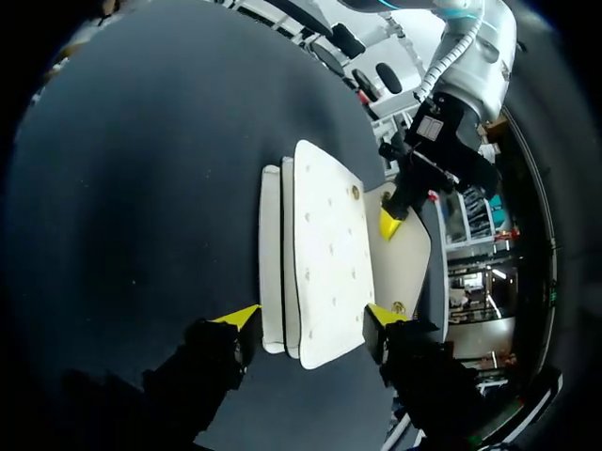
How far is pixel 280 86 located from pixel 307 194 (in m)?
0.228

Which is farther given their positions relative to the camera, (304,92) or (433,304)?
(433,304)

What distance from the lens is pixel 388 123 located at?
1.005 m

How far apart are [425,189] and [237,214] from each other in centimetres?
20.6

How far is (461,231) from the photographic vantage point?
220.3 centimetres

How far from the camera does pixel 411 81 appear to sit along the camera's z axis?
2.243 metres

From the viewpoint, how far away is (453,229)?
7.609ft

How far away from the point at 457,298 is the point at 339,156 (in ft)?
16.421

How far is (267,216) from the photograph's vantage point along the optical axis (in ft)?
0.606

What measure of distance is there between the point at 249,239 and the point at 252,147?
103mm

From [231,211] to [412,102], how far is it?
12.411 feet

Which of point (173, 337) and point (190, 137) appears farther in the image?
point (190, 137)

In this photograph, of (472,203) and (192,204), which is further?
(472,203)

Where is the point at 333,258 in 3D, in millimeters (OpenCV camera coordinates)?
(19, 23, 175)

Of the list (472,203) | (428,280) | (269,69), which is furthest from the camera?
(472,203)

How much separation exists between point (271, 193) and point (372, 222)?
14.6cm

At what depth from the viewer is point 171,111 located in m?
0.129

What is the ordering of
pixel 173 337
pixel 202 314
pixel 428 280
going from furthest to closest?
1. pixel 428 280
2. pixel 202 314
3. pixel 173 337

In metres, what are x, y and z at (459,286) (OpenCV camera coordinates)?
(3.462, 1.251, 3.607)

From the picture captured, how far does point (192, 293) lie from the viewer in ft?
0.433

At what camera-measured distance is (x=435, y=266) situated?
37.72 inches

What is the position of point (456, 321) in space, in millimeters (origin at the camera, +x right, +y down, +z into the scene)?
(3386, 2083, 3395)

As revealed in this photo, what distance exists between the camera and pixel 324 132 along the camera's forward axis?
1.053 feet
